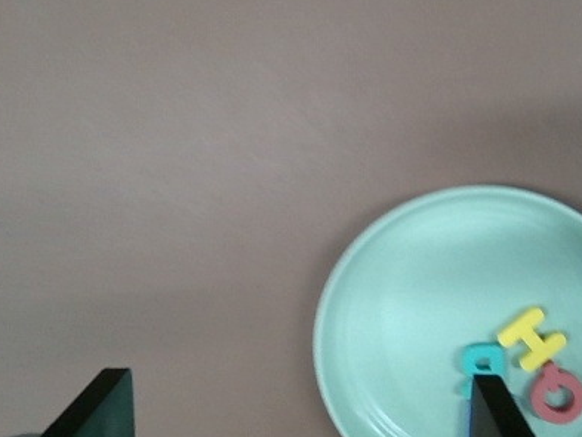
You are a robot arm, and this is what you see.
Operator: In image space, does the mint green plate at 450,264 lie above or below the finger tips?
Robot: above
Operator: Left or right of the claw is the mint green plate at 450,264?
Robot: right
